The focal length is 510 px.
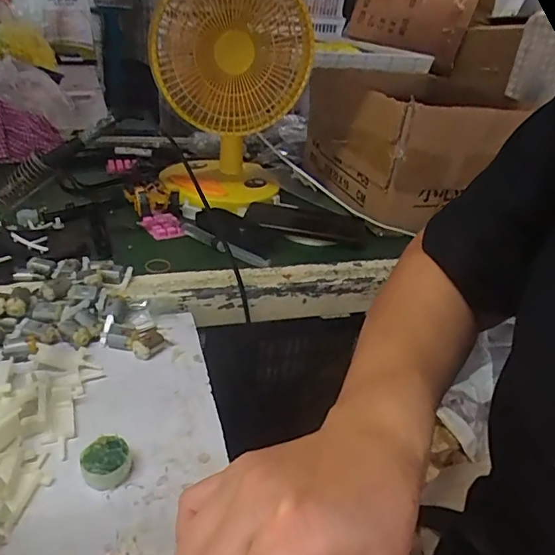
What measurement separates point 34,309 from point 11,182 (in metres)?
0.174

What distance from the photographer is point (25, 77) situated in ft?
3.302

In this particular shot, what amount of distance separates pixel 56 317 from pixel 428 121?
0.496 meters

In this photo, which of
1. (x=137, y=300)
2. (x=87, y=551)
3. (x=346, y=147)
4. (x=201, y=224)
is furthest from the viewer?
(x=346, y=147)

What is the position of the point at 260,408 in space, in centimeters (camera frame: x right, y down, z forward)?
(-3.4, 26.0, 101.1)

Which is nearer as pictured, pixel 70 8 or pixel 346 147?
pixel 346 147

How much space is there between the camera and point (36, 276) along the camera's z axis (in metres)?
0.521

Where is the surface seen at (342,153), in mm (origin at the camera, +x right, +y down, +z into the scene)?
(99, -190, 773)

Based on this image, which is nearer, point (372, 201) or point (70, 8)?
point (372, 201)

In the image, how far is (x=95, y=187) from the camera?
775 millimetres

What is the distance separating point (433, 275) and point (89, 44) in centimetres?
204.1

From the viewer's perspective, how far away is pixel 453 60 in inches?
63.30

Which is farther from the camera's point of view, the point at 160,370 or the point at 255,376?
the point at 255,376

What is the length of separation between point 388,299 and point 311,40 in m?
0.458

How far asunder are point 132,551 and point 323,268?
14.67 inches

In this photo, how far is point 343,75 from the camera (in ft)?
2.926

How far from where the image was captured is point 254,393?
3.356 ft

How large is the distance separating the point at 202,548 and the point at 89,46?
2.159 metres

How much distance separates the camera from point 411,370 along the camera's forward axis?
11.85 inches

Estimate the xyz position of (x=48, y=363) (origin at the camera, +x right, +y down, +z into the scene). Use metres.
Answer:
(-0.195, 0.074, 0.426)

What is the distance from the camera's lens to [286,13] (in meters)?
0.672

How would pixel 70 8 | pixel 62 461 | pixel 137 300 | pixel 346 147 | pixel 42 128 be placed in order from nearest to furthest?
pixel 62 461 < pixel 137 300 < pixel 346 147 < pixel 42 128 < pixel 70 8

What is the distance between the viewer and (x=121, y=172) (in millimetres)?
833
